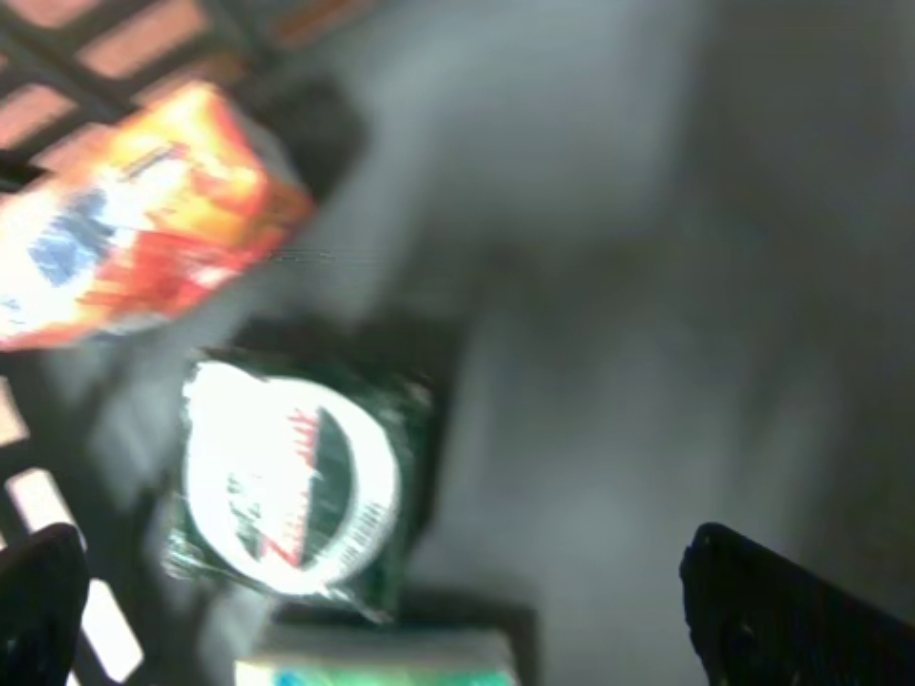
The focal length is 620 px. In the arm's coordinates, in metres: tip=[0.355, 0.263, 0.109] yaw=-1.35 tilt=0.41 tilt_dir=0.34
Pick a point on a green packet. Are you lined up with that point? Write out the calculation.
Green packet: pixel (304, 429)
Going straight down, the gripper lands at: (386, 462)
Offset right in the picture ~ -0.022 m
Offset up in the picture ~ 0.008 m
Picture right, in the arm's axes = (cos(yaw), sin(yaw)) = (cos(-1.35), sin(-1.35)) = (0.219, -0.976)
Picture up, in the arm's axes = (-sin(yaw), cos(yaw)) = (0.976, 0.219)
Move = offset right * picture right + offset up * picture up = -0.022 * (0.219, -0.976) + 0.008 * (0.976, 0.219) = (0.003, 0.023) m
Target = tip + move = (0.355, 0.263) + (0.003, 0.023) = (0.358, 0.286) m
Distance to move = sqrt(0.003**2 + 0.023**2) = 0.023 m
Lined up (within 0.02 m)? 0.023 >= 0.02, so no
